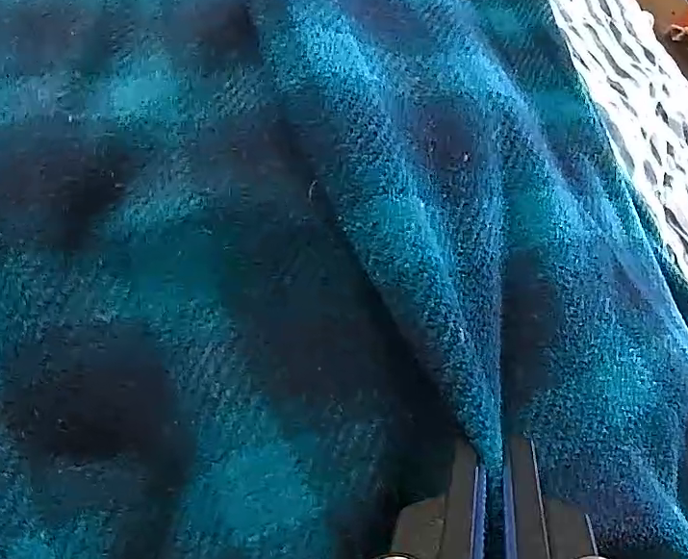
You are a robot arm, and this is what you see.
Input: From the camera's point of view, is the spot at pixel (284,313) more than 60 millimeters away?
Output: Yes.
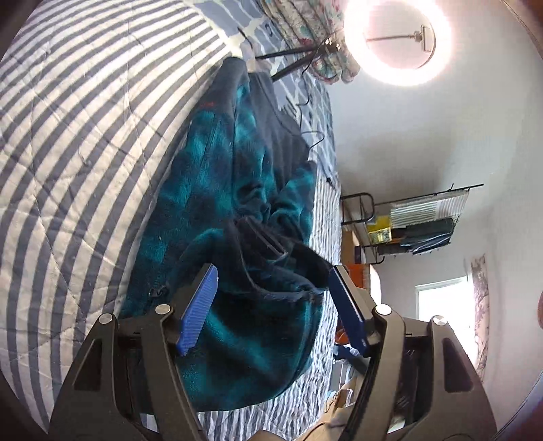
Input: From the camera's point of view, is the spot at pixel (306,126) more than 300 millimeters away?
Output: Yes.
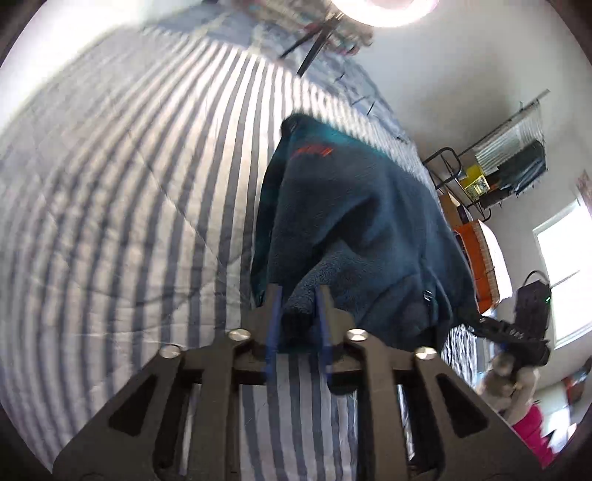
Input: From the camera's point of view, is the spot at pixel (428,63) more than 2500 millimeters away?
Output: No.
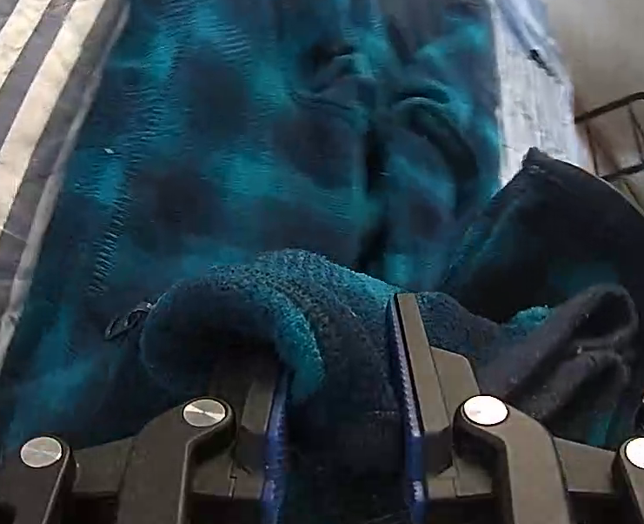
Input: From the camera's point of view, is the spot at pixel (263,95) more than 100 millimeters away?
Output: Yes.
